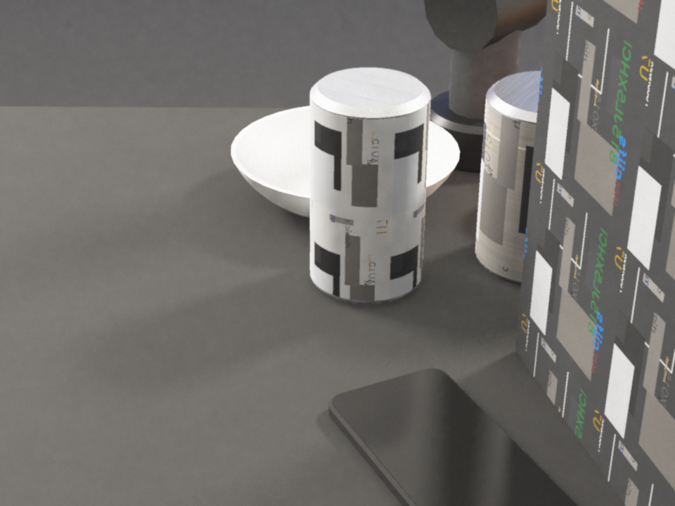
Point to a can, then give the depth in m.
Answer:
(368, 183), 0.692 m

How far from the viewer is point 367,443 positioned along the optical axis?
609 mm

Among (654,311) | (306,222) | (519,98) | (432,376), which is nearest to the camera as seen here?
(654,311)

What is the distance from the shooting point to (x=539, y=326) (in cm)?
65.6

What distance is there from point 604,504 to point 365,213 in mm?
209

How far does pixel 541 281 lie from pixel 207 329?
189mm

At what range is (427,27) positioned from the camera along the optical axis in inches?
124.94

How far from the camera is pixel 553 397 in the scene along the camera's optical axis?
2.134 feet

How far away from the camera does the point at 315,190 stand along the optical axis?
28.15 inches

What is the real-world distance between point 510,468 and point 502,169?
19.8 cm

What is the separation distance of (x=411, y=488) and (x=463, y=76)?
0.373m

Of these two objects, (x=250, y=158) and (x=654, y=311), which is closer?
(x=654, y=311)

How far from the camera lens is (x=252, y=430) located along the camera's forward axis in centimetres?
63.1

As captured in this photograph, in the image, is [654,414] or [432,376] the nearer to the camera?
[654,414]

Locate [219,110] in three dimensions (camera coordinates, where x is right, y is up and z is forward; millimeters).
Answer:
(-91, 109, 978)

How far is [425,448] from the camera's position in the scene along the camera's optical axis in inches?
23.89

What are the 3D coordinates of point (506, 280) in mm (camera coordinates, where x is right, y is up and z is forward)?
(100, -16, 756)

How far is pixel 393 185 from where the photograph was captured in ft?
2.281
